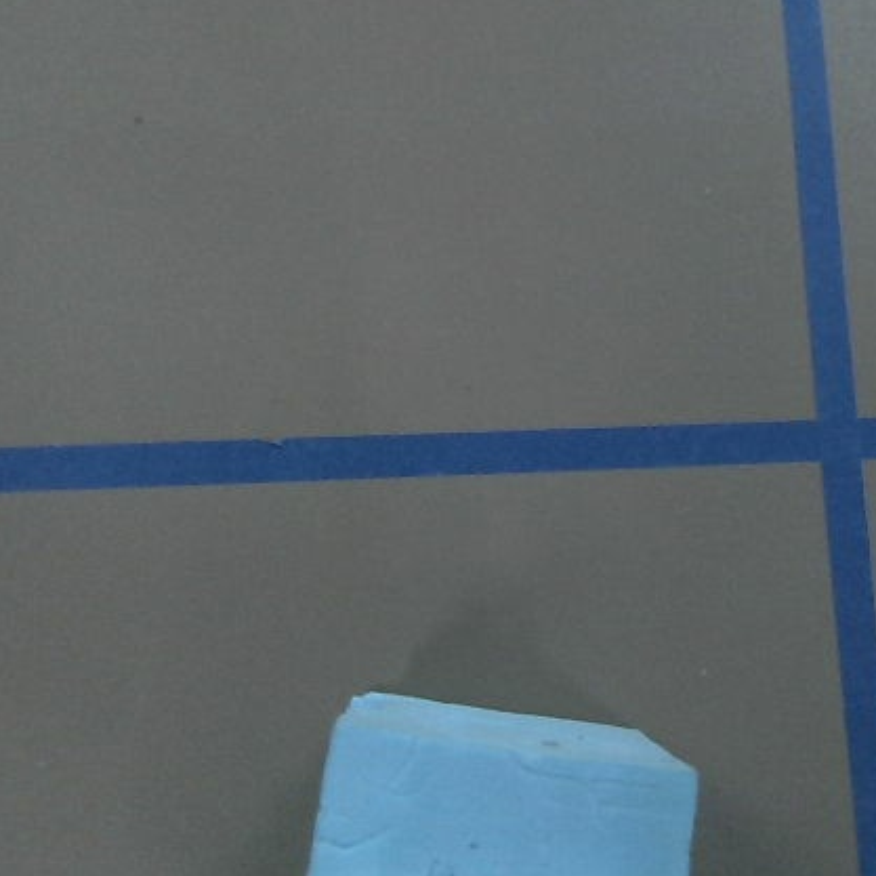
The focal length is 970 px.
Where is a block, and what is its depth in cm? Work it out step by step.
Location: (467, 816)
Edge pixels: (319, 809), (687, 848)
Size in the image = sqrt((687 - 319)**2 + (848 - 809)**2) = 370 px
Actual size ~ 6.0 cm
Distance from the camera = focal length * actual size / size in the image = 970 * 6.0 / 370 = 15.7 cm
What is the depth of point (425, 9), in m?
0.24
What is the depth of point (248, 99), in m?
0.23
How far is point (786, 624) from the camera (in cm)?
22.9
